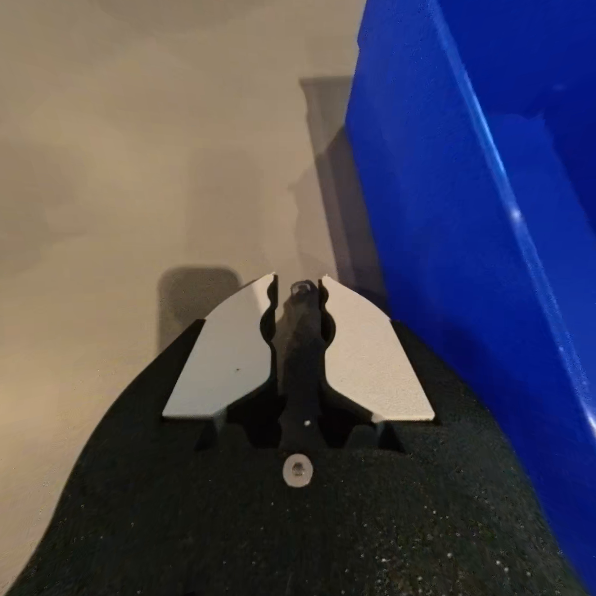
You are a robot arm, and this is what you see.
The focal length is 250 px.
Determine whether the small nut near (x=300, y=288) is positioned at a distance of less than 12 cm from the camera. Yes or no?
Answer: no
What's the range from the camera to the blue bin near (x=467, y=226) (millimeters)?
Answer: Roughly 83 mm.
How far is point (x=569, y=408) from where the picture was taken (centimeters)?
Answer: It's roughly 6.1 cm from the lens.
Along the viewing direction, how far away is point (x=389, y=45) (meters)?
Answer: I'd estimate 0.116 m.
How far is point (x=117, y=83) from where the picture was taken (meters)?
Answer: About 0.188 m from the camera.
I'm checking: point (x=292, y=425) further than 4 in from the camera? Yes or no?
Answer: yes
